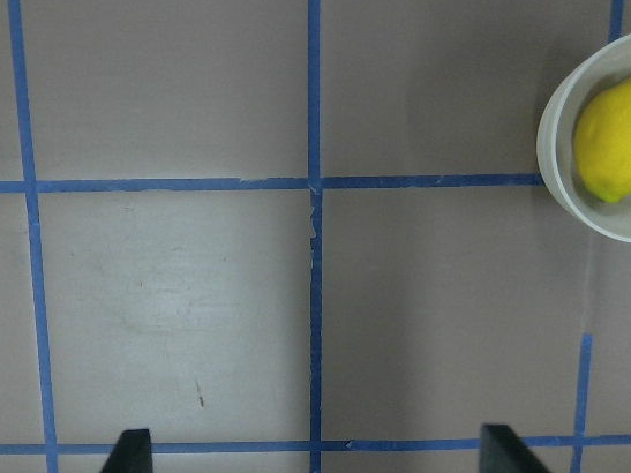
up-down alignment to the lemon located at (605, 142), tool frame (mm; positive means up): 107
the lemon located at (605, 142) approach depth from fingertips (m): 0.255
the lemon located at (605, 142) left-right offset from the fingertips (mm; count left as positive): -236
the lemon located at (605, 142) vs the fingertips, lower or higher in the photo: higher
